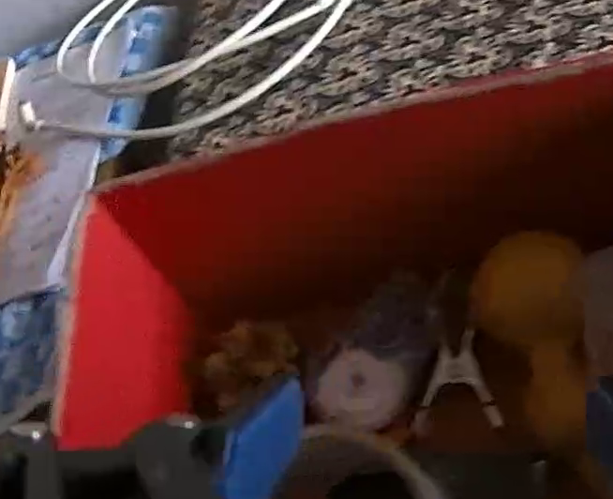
<question>Taking 10 in as the threshold, is the surface at column 52, row 347 beyond it from the camera?</question>
<answer>yes</answer>
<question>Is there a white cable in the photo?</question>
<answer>Yes, there is.</answer>
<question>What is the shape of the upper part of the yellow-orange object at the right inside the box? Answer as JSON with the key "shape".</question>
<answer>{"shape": "round"}</answer>
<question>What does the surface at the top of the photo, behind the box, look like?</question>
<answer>It is a patterned surface in dark and beige tones, like a woven fabric or carpet.</answer>
<question>How far does the surface at column 478, row 479 sit from the red box located at column 436, row 178?</question>
<answer>Estimated: 4.9 in.</answer>
<question>Could you estimate how far the red box located at column 436, row 178 is from the camera?</question>
<answer>About 11.1 in from the camera.</answer>
